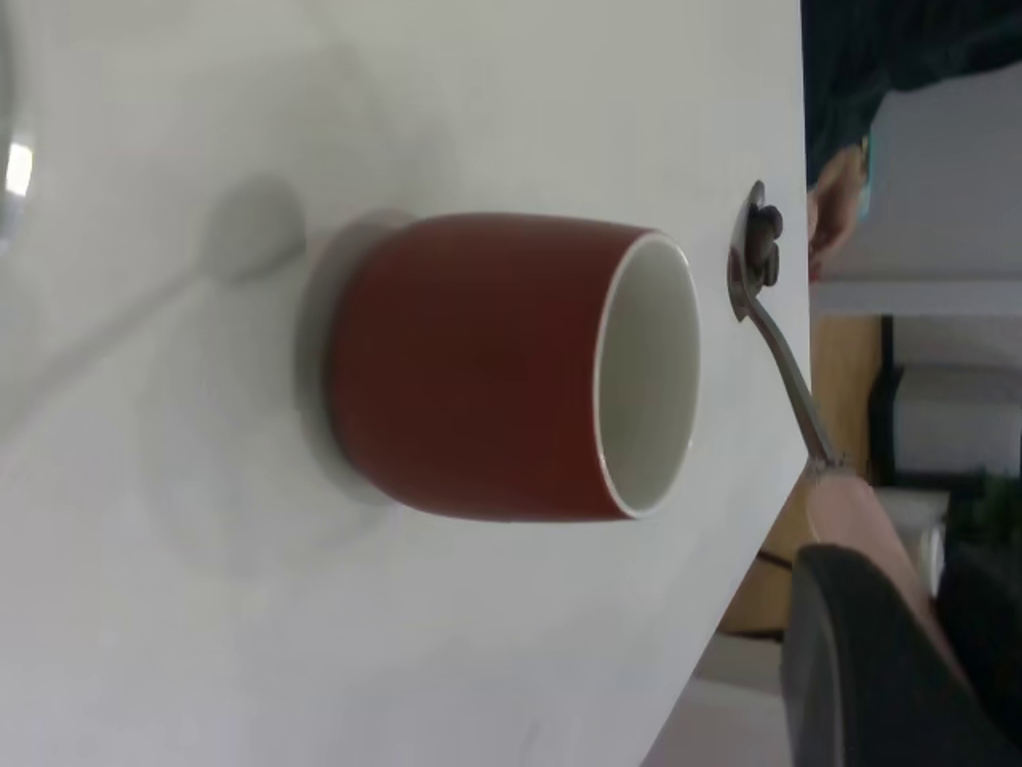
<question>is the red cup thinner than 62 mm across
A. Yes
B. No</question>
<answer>B</answer>
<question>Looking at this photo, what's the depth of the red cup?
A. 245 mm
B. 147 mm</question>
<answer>A</answer>
